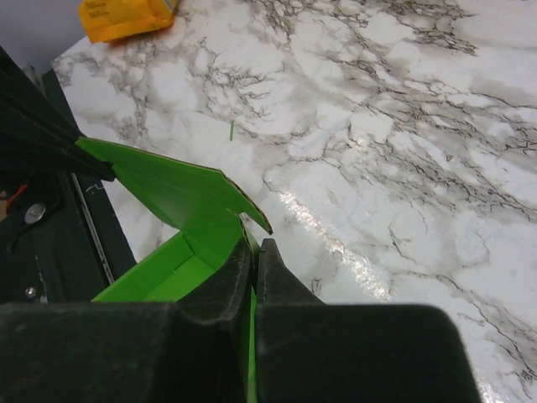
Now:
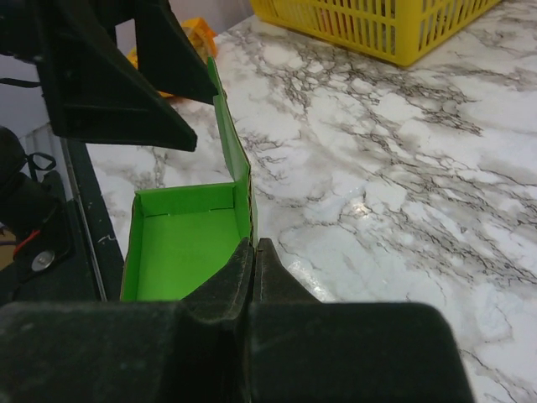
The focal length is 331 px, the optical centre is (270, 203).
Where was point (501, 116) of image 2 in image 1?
[499, 30]
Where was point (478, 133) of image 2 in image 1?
[473, 52]
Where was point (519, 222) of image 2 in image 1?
[507, 147]
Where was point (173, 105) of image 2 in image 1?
[149, 43]
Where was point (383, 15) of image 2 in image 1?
out of view
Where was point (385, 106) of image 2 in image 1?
[374, 28]
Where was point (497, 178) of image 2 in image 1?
[489, 101]
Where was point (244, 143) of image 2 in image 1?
[225, 80]
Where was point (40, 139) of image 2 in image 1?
hidden
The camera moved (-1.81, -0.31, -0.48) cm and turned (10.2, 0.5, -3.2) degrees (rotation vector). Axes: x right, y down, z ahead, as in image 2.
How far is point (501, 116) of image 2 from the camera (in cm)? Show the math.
Same point in image 1: (499, 30)
Lens distortion: small
Corrected for the turn = (499, 30) rotated by (-10.2, -0.5, 3.2) degrees = (486, 112)
Disparity in x = 486 - 501 = -15 px
Pixels from centre = 486 - 270 = 216 px
Depth = (focal length * move right - pixels from centre * move ahead) / disparity = (331 * (-1.81) - 216 * (-0.48)) / (-15) = (-599.11 - (-103.68)) / (-15) = -495.43 / (-15) = 33.0 cm
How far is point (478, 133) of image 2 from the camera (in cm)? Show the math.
Same point in image 1: (473, 52)
Lens distortion: small
Corrected for the turn = (473, 52) rotated by (-10.2, -0.5, 3.2) degrees = (463, 129)
Disparity in x = 463 - 478 = -15 px
Pixels from centre = 463 - 270 = 193 px
Depth = (focal length * move right - pixels from centre * move ahead) / disparity = (331 * (-1.81) - 193 * (-0.48)) / (-15) = (-599.11 - (-92.64)) / (-15) = -506.47 / (-15) = 33.8 cm
